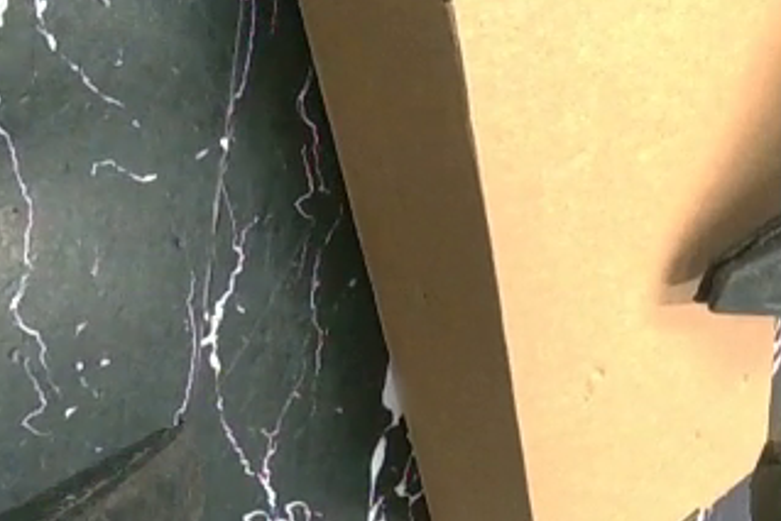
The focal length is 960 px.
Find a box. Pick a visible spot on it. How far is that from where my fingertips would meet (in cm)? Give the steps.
Where the fingertips would meet: pixel (470, 459), depth ≈ 14.9 cm
Box: pixel (552, 25), depth ≈ 16.9 cm
Ahead = object depth - fingertip depth = 16.9 - 14.9 = 2.0 cm
Right of the fingertips ≈ 1.4 cm
Down from the fingertips ≈ -7.4 cm
Straight-line distance = √(ahead² + right² + down²) = √(2.0² + 1.4² + (-7.4)²) = 7.8 cm
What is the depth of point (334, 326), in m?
0.230
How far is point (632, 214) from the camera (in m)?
0.206
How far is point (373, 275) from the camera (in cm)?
22.8
